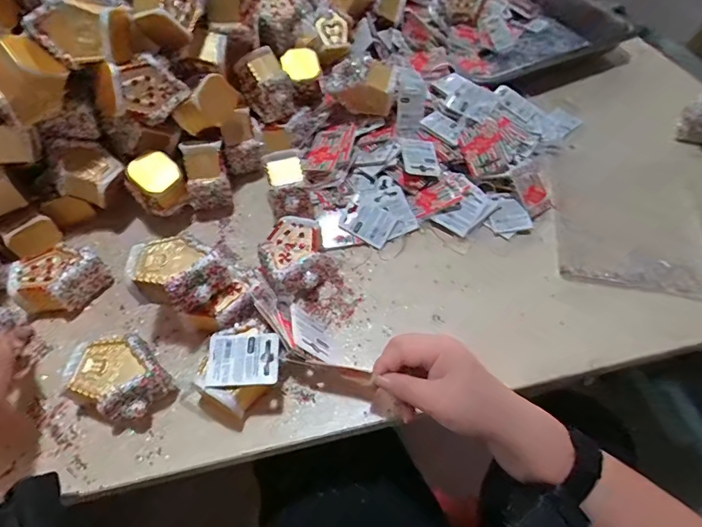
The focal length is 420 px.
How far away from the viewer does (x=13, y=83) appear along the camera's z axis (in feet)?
1.264

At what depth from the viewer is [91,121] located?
0.451 meters

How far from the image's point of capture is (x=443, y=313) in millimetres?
430

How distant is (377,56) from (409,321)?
407mm

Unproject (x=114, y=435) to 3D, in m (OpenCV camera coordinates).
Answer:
(-0.207, 0.150, 0.362)

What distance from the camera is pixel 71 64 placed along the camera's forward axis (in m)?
0.395

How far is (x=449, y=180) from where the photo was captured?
500mm

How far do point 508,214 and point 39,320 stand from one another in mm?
521

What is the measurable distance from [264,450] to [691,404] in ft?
1.307

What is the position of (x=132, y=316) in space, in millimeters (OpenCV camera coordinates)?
(-228, 55, 428)

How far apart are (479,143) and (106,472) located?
1.670 feet

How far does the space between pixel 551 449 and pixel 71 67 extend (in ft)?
1.800

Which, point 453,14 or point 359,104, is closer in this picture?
point 359,104

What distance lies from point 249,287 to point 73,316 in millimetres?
196

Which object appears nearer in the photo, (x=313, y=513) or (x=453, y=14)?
(x=313, y=513)

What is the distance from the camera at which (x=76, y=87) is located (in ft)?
1.421

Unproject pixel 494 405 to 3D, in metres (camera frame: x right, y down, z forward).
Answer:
(0.112, 0.111, 0.332)

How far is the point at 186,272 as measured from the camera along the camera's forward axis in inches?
14.00

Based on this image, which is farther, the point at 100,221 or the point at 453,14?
the point at 453,14

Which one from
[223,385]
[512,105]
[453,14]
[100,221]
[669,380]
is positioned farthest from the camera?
[453,14]

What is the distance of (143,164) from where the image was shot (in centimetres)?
44.4

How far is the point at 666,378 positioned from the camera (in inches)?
16.06

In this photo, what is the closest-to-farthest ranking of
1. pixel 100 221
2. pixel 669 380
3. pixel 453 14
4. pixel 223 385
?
1. pixel 223 385
2. pixel 669 380
3. pixel 100 221
4. pixel 453 14
